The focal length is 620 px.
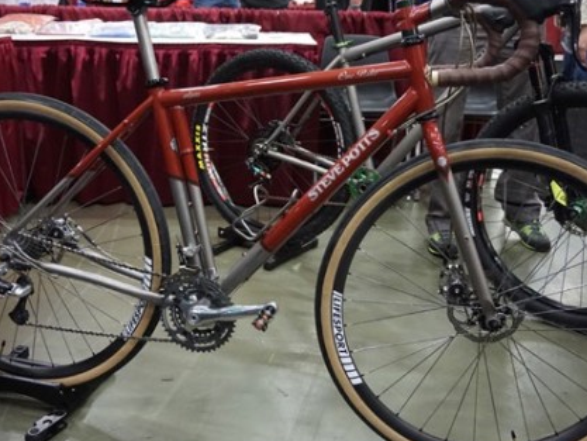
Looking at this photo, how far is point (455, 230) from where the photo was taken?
4.37 feet

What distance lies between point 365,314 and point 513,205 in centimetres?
79

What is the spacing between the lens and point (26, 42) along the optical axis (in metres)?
2.85

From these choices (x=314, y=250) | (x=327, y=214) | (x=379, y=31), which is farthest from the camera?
(x=379, y=31)

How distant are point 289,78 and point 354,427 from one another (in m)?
0.88

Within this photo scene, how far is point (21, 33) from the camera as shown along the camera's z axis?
9.57ft

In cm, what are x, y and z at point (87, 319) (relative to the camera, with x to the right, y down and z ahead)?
(-68, 32, 207)

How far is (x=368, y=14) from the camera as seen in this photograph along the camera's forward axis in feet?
11.8

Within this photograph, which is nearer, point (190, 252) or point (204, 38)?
point (190, 252)

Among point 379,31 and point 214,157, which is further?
point 379,31

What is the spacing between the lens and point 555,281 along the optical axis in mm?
2435

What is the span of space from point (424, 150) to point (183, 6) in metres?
3.27

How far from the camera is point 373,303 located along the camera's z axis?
2200mm

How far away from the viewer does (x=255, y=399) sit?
1.69 meters

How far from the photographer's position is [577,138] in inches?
98.8

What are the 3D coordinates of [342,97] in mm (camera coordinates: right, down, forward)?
(183, -457, 2315)

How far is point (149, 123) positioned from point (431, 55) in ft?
4.38

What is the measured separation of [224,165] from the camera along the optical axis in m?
3.05

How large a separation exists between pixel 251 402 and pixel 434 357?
590 millimetres

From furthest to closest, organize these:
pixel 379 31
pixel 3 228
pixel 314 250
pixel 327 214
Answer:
1. pixel 379 31
2. pixel 314 250
3. pixel 327 214
4. pixel 3 228

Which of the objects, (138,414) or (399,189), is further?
(138,414)

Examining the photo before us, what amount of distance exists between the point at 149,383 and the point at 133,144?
1.60 metres

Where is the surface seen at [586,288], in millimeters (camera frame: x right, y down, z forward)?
(1094, 251, 2365)
